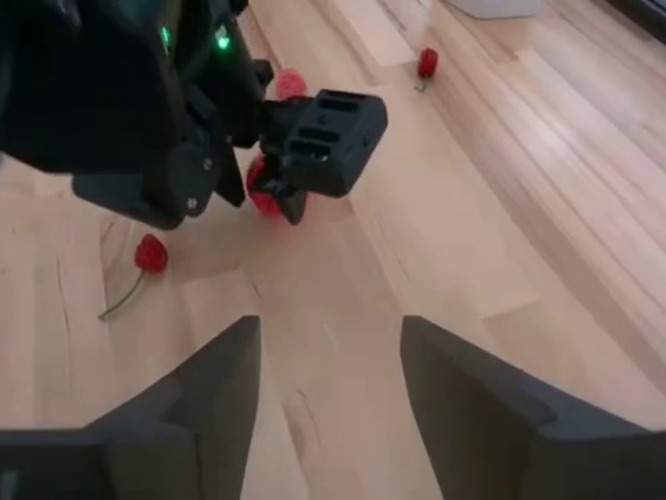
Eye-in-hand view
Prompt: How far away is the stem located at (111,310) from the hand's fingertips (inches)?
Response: 9.1 inches

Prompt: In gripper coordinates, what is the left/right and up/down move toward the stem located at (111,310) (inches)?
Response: left by 5.2 inches, down by 3.4 inches

